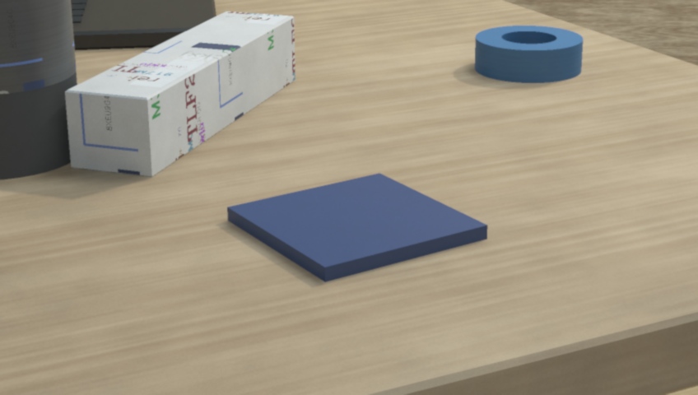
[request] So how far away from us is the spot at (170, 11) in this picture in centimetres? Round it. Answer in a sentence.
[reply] The camera sees the spot at (170, 11) at a depth of 89 cm.
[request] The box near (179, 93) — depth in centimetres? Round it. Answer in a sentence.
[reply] The box near (179, 93) lies at roughly 63 cm from the camera.
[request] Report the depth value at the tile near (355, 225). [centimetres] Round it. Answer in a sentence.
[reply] The camera is separated from the tile near (355, 225) by 54 cm.
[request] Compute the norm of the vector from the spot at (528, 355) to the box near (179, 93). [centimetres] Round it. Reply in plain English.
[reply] Straight-line distance, the spot at (528, 355) to the box near (179, 93): 25 cm.
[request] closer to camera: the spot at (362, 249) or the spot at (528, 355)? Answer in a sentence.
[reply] Between the spot at (362, 249) and the spot at (528, 355), the one closer to the camera is the spot at (528, 355).
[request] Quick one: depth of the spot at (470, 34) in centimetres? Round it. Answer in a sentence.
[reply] Along the camera's viewing axis, the spot at (470, 34) is 87 cm out.
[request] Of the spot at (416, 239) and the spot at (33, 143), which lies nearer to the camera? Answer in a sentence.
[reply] Of the spot at (416, 239) and the spot at (33, 143), nearest the camera position is the spot at (416, 239).
